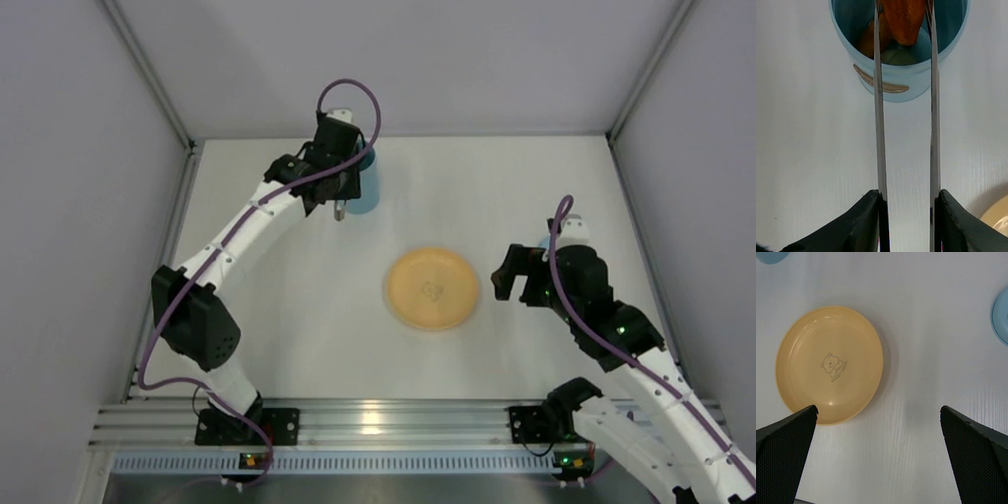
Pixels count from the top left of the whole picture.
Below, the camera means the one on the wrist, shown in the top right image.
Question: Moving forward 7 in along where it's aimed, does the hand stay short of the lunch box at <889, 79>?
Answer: No

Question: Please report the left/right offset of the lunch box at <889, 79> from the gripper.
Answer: 1.6 cm left

